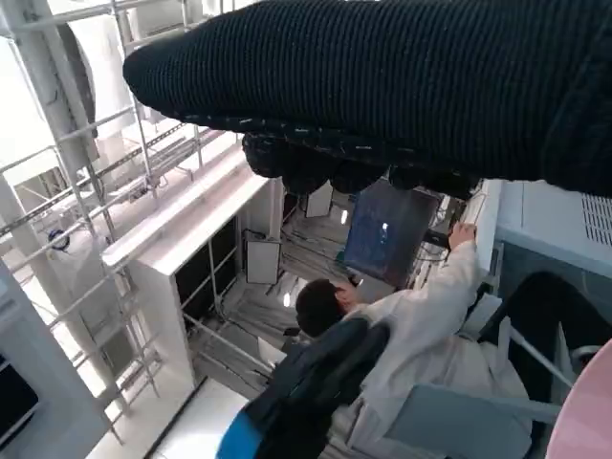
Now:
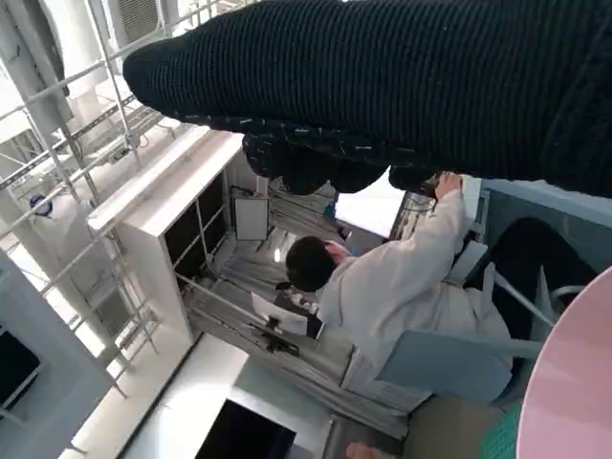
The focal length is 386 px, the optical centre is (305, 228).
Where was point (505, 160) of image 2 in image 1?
on the gripper
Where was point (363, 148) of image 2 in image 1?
on the gripper
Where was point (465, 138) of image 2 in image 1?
on the gripper
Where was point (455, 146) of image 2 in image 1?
on the gripper
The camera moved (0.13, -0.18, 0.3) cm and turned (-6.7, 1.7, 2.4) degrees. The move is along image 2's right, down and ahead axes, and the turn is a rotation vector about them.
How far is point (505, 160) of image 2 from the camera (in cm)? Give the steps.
Same point in image 1: it moves with the camera, so can't triangulate
Estimated depth ~ 6.5 cm
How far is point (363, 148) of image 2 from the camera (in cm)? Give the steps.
Same point in image 1: it moves with the camera, so can't triangulate
Estimated depth ~ 7.4 cm
